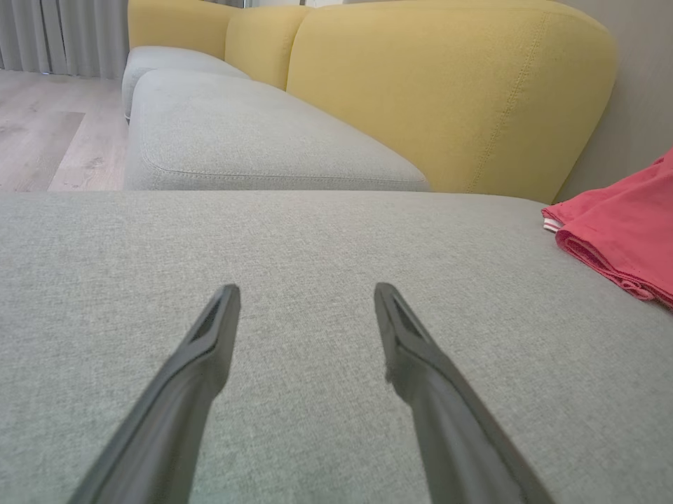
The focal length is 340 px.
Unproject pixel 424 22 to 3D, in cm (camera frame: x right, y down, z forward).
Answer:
(19.6, -51.6, 79.7)

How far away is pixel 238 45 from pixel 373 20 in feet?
4.617

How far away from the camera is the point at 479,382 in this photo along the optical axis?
0.570 feet

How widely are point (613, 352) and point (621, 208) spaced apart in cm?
19.8

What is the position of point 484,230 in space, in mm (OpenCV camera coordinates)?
(146, -21, 357)

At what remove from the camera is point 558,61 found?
0.613 meters

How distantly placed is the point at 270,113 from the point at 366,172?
284mm

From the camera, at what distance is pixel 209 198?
308 mm

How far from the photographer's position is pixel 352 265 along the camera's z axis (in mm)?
236

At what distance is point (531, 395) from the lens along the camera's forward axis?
0.175m

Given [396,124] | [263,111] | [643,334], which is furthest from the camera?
[396,124]

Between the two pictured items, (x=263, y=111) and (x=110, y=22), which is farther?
(x=110, y=22)

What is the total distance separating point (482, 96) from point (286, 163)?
1.277 feet

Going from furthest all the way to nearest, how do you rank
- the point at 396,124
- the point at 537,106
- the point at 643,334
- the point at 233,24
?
the point at 233,24 > the point at 396,124 > the point at 537,106 > the point at 643,334

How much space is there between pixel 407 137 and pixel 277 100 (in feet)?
1.225

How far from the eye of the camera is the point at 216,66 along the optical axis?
165.7cm

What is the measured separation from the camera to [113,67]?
2.729 metres

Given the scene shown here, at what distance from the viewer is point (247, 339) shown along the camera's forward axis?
0.159 m

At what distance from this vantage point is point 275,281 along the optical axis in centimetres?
20.2

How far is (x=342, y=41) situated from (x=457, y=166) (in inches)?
24.98

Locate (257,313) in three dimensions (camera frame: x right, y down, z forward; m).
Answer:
(-0.041, 0.032, 0.175)

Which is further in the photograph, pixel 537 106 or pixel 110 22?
pixel 110 22

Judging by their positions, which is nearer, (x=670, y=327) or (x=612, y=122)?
(x=670, y=327)
